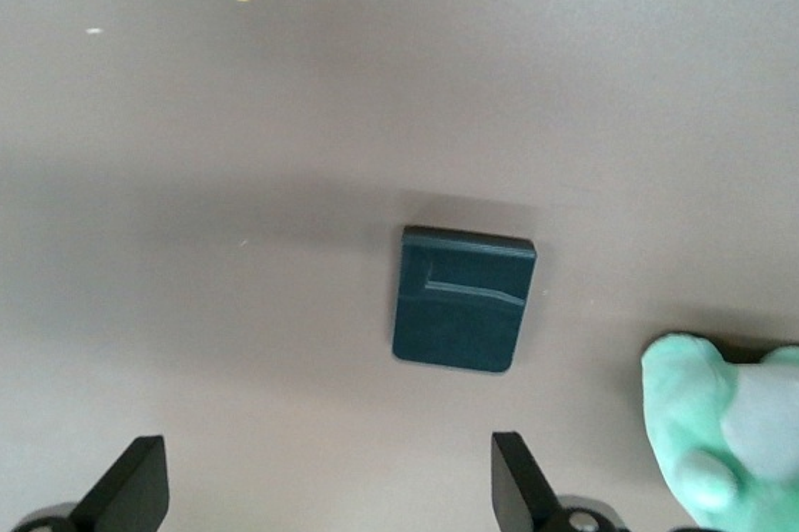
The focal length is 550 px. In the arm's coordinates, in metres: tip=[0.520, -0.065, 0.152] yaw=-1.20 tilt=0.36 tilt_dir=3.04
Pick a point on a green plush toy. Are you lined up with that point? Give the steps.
Green plush toy: at (731, 428)
Spot straight below the gripper: (390, 229)
Gap right in the picture ~ 0.162 m
Gap up in the picture ~ -0.059 m
Picture right, in the arm's axes = (cos(yaw), sin(yaw)) = (cos(-1.20), sin(-1.20)) = (0.362, -0.932)
Picture up, in the arm's axes = (-sin(yaw), cos(yaw)) = (0.932, 0.362)
Move = gap right * picture right + gap up * picture up = 0.162 * (0.362, -0.932) + (-0.059) * (0.932, 0.362) = (0.004, -0.172) m
Target = tip + move = (0.520, -0.065) + (0.004, -0.172) = (0.524, -0.237) m
Length of the move = sqrt(0.004**2 + (-0.172)**2) = 0.172 m
Lined up (within 0.02 m)? 0.172 >= 0.02, so no
